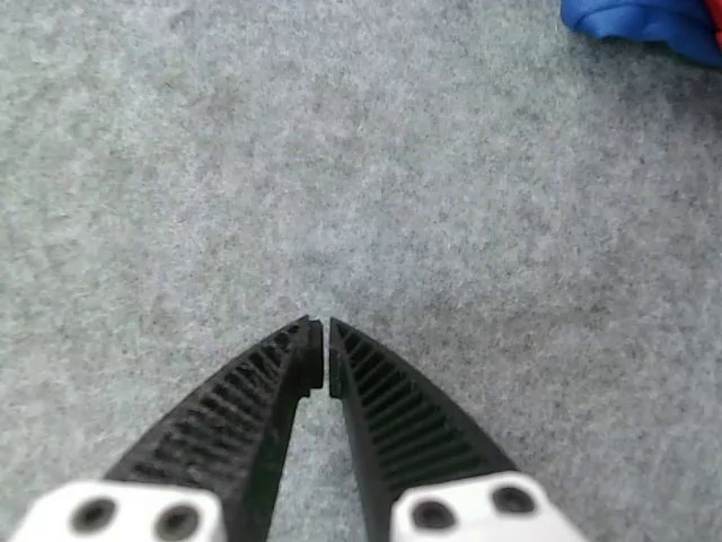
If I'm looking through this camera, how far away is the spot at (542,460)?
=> Roughly 0.135m from the viewpoint.
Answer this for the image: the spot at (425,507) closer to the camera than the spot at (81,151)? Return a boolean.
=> True
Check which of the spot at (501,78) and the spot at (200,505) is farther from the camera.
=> That would be the spot at (501,78).
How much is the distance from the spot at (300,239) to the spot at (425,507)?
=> 0.084m or so.
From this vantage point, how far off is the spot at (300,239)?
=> About 0.140m.
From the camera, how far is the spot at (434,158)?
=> Approximately 0.141m.
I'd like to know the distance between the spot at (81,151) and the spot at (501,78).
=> It's about 0.118m.
